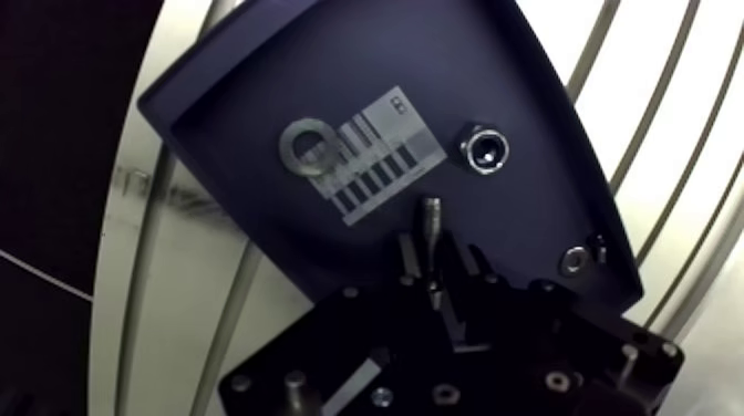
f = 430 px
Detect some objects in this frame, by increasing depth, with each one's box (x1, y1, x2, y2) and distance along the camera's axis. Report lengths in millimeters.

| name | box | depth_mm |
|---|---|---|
| dark blue tray | [140, 0, 642, 310] | 156 |
| metal nut | [461, 126, 510, 176] | 163 |
| metal washer | [279, 118, 339, 177] | 165 |

